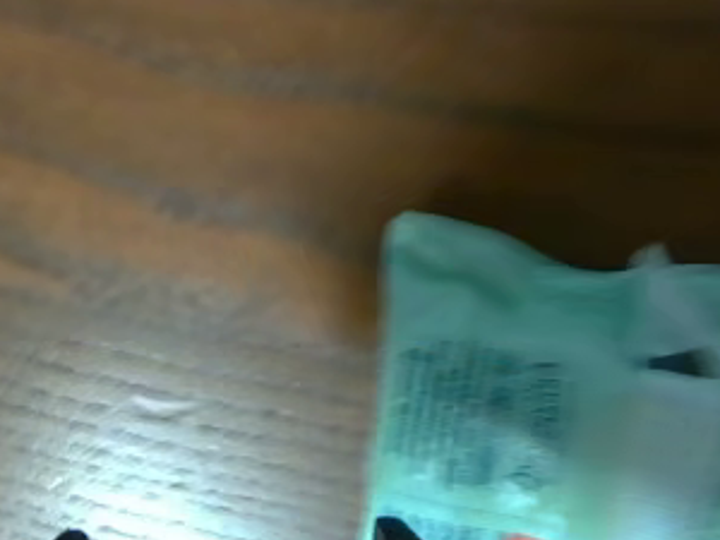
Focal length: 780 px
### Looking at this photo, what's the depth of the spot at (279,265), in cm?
Roughly 14.5 cm from the viewpoint.

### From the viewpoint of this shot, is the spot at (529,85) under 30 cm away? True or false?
true

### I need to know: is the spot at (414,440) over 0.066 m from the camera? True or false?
true

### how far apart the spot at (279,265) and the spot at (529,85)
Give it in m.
They're about 0.053 m apart.

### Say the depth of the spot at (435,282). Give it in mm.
About 134 mm.

